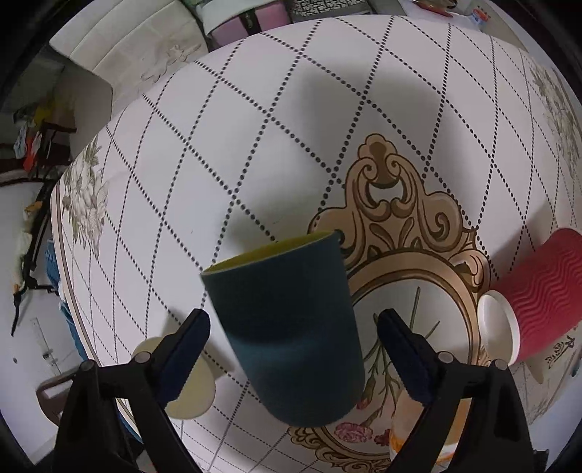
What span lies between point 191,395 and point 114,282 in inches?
5.55

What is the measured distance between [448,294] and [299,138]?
0.499 feet

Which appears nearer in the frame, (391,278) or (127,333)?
(391,278)

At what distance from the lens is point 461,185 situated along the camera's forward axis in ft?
0.394

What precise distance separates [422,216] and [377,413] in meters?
0.177

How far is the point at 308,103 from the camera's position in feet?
0.421

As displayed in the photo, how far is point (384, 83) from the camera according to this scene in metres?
0.118

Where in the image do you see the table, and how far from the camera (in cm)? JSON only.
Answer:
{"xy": [255, 109], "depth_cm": 13.4}

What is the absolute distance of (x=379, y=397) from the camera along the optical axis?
0.495 ft

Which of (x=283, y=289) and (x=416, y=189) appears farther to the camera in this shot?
(x=416, y=189)

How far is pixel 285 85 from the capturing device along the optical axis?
0.421ft

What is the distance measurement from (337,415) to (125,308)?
0.711 feet

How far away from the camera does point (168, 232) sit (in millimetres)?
156

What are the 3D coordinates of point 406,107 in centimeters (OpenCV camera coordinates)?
(8.0, -9.7, 11.8)

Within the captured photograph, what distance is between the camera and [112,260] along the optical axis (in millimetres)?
173

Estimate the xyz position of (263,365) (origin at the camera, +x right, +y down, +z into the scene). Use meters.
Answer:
(-0.013, 0.054, 0.091)

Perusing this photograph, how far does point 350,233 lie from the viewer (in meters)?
0.137

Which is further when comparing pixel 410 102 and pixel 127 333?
pixel 127 333
